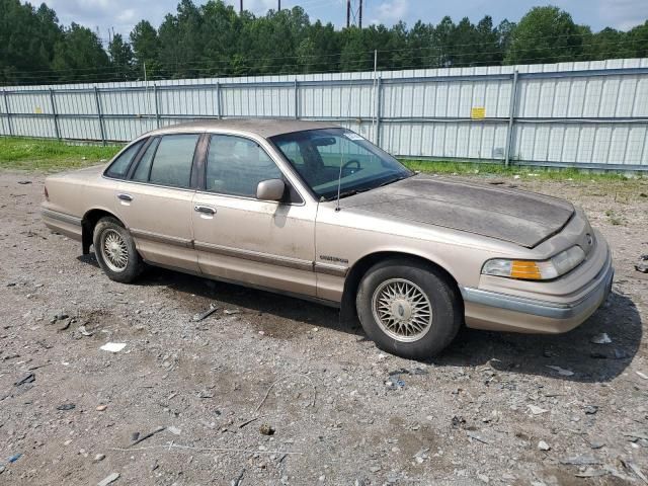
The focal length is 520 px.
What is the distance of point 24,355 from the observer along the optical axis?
13.1 ft

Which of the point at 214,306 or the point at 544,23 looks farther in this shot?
the point at 544,23

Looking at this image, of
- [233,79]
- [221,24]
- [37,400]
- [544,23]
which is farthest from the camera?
[221,24]

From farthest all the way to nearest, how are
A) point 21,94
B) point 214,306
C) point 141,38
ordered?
1. point 141,38
2. point 21,94
3. point 214,306

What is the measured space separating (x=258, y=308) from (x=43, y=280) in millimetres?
2556

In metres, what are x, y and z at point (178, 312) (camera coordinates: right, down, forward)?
(-1.33, 0.64, 4.77)

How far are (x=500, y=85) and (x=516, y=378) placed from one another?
37.5 feet

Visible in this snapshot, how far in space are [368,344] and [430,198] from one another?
1227 millimetres

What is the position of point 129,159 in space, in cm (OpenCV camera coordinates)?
(-196, -84, 524)

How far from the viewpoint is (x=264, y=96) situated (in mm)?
17172

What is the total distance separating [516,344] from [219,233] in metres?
2.53

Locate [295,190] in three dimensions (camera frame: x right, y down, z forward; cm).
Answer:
(-22, -40, 400)

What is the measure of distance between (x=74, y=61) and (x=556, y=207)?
5992 centimetres

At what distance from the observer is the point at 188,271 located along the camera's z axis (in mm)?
4859

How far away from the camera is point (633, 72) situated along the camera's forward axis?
1181 cm

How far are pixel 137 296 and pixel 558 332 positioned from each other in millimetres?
3849

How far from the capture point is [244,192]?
4281mm

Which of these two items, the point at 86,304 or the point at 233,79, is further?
the point at 233,79

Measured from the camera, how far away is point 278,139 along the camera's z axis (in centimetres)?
437

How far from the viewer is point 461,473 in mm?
2650

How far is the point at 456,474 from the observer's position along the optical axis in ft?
8.68

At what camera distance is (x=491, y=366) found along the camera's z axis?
3656 mm

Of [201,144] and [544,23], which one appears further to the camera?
[544,23]
